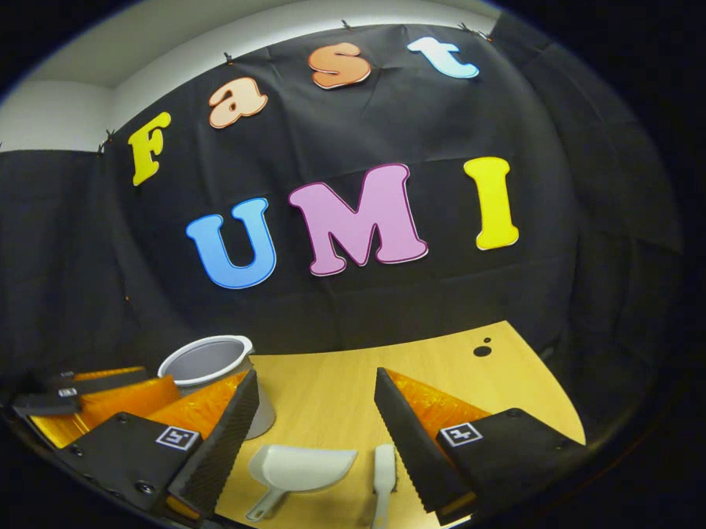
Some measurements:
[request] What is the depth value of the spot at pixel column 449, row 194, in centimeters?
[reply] ~45.9 cm
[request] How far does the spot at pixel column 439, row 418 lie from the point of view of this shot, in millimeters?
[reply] ~75 mm
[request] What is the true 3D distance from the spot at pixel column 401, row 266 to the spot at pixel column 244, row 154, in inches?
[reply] ~16.9 in
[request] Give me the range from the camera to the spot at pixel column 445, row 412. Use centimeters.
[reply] ~7.9 cm
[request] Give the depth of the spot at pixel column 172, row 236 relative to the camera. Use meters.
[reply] ~0.512 m
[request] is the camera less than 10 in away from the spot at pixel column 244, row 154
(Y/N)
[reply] N
